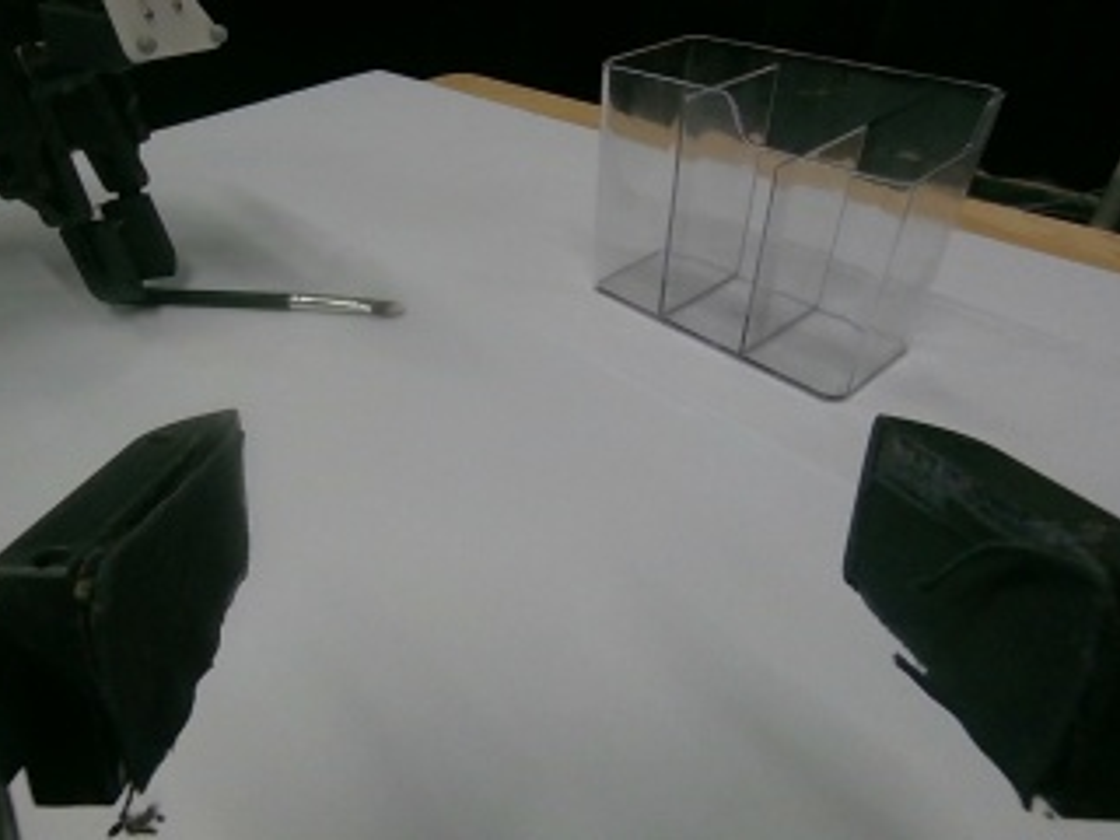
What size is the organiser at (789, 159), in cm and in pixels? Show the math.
Physical size ≈ 13.3 cm
Edges: (600, 187), (944, 247)
Size in the image = √((944 − 600)² + (247 − 187)²) = 349 px
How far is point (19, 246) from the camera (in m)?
0.431
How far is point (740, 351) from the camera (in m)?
0.308
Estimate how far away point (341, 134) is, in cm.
55.0
